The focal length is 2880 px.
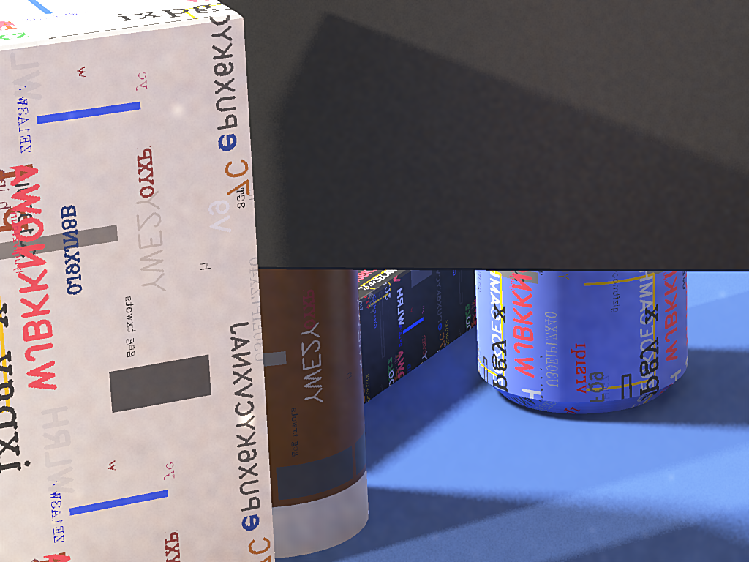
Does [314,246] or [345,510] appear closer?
[314,246]

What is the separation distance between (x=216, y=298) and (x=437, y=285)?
31.3cm

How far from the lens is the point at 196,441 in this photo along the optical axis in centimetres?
61.4

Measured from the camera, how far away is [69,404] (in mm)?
600

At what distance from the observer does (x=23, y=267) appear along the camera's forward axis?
1.928ft

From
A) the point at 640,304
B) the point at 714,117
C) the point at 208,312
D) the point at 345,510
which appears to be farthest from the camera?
the point at 640,304

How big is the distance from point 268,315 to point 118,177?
17.0cm

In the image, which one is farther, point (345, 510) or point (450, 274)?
point (450, 274)

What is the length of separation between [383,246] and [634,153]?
6.5cm

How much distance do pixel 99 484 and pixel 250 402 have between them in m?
0.037

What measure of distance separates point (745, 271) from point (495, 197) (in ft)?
0.204

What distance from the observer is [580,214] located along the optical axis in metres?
0.688

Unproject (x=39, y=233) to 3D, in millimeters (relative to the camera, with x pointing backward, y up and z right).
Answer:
(-587, 10, -68)

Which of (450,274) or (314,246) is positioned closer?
(314,246)

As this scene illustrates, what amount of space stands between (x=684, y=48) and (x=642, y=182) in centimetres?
3.4

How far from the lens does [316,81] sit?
0.686 metres

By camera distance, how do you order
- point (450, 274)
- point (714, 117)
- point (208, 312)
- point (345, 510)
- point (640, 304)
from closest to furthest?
point (208, 312) → point (714, 117) → point (345, 510) → point (640, 304) → point (450, 274)

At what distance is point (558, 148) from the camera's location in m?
0.683

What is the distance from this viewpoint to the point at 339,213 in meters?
0.696

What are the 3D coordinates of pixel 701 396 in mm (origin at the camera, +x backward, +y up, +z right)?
(-877, -35, 99)

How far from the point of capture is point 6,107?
1.891 ft

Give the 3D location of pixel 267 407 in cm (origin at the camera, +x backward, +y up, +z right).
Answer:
(-76.3, -3.3, -2.8)

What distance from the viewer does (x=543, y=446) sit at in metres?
0.844
